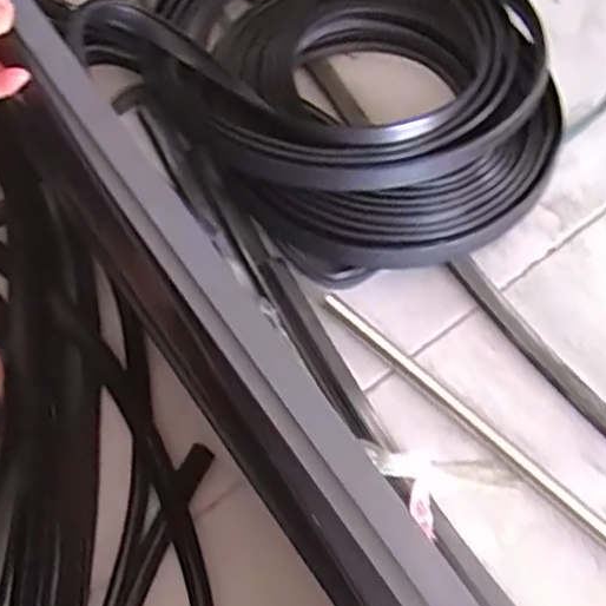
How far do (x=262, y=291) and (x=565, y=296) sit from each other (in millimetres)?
344

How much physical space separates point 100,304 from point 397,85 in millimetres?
490

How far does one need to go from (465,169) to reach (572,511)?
15.34 inches

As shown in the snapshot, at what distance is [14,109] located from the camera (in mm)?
757

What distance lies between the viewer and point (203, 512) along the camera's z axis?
734 mm

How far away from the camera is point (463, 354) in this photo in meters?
0.807

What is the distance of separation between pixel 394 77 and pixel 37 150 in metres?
0.462

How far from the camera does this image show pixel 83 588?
2.362 ft

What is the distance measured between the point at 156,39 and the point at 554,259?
530mm

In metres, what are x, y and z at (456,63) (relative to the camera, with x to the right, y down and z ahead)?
(0.207, -0.323, 0.955)

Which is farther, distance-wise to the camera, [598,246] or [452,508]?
[598,246]

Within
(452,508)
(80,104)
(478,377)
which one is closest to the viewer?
(80,104)

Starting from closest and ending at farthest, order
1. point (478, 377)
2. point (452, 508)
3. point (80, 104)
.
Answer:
point (80, 104) → point (452, 508) → point (478, 377)

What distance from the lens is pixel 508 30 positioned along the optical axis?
913mm

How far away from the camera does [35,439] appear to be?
2.512 feet

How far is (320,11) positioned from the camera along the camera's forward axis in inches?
36.25

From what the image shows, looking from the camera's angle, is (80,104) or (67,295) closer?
(80,104)

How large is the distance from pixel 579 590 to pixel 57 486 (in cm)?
53.2

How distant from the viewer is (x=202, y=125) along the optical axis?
82.3 cm

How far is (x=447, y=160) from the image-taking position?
81.2 centimetres

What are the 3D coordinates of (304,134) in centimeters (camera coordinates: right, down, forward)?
(0.2, -18.3, 78.3)

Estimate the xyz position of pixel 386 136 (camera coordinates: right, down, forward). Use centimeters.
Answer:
(9.2, -18.4, 78.7)
